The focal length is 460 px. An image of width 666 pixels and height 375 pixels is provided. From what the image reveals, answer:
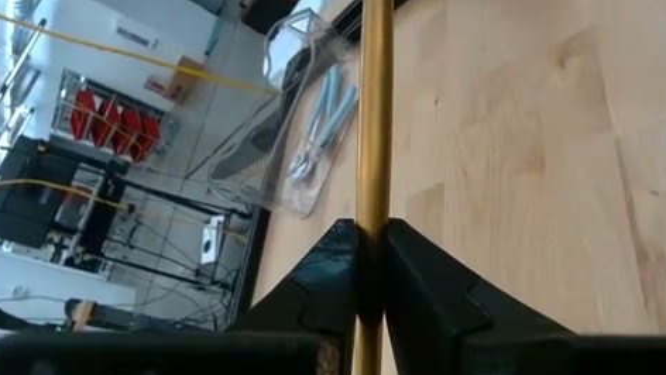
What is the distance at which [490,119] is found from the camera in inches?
14.71

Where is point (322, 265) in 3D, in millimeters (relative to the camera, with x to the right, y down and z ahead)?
(-2, 14, 80)

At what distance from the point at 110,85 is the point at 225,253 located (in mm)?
3035

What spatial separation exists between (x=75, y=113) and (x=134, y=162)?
791 millimetres

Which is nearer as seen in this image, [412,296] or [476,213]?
[412,296]

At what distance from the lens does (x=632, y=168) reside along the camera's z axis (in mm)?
261

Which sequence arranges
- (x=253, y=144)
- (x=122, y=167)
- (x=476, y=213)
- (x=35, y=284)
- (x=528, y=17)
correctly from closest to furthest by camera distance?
(x=476, y=213) < (x=528, y=17) < (x=253, y=144) < (x=122, y=167) < (x=35, y=284)

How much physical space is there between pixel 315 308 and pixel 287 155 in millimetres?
663

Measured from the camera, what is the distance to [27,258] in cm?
366.2

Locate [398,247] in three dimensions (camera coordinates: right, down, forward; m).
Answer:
(0.013, 0.012, 0.090)

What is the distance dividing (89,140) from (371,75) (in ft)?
17.469

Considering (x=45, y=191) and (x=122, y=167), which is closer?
(x=45, y=191)

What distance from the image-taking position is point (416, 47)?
0.516 metres

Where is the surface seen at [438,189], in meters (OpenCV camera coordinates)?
(0.090, 0.002, 0.397)

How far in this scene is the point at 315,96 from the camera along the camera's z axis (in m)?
0.710

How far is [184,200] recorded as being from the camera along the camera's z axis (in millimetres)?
3688

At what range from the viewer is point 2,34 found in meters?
4.575

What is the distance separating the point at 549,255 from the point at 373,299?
0.738 ft

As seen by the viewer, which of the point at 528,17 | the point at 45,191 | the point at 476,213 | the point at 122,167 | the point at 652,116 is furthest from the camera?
the point at 122,167

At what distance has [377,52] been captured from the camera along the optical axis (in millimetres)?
108

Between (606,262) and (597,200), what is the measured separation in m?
0.038

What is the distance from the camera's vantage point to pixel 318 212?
0.573 meters

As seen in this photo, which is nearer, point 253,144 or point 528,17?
point 528,17
